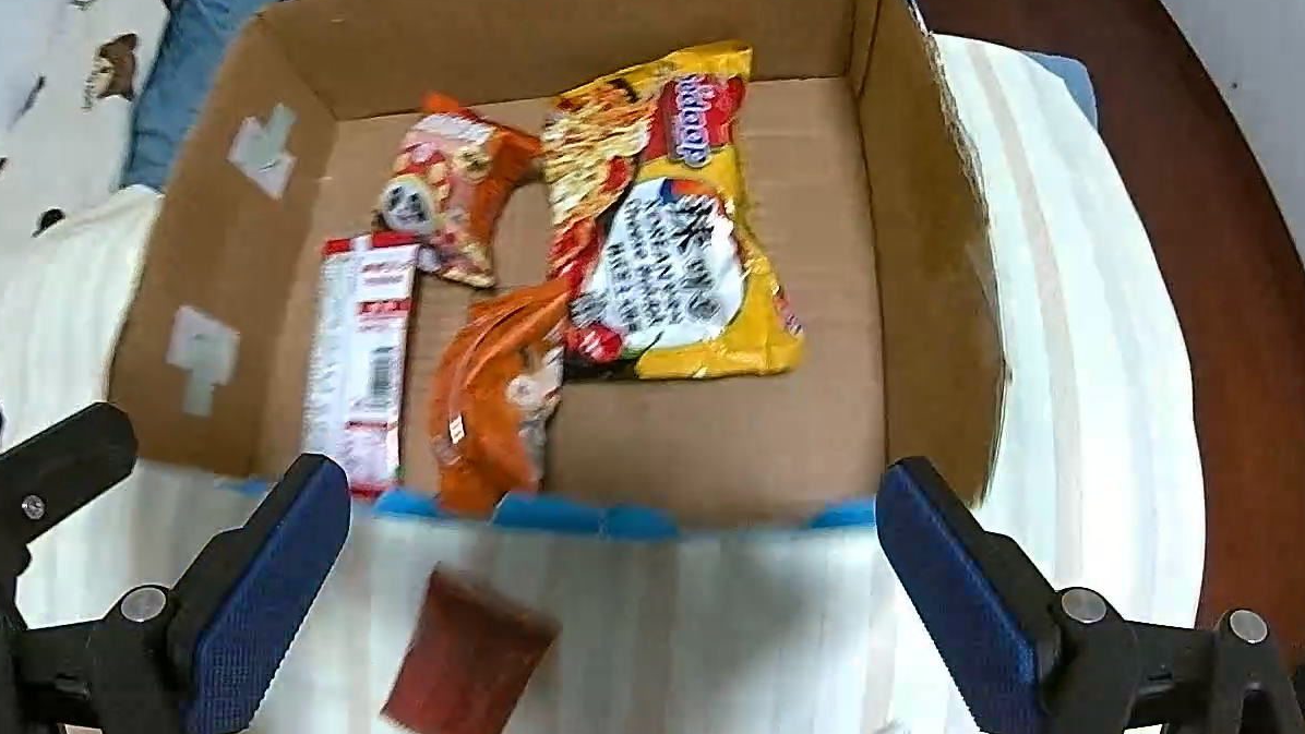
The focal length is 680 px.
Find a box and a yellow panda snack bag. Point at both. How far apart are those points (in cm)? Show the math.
Box: pixel (866, 213), depth ≈ 32.4 cm
Yellow panda snack bag: pixel (672, 281), depth ≈ 29.3 cm
Gap in the image plane ≈ 10.9 cm
Depth gap = 32.4 − 29.3 = 3.1 cm
Total distance = √(gap in the image plane² + depth gap²) = √(10.9² + 3.1²) = 11.3 cm
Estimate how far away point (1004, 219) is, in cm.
32.2
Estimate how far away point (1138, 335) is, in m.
0.274
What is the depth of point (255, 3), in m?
1.066
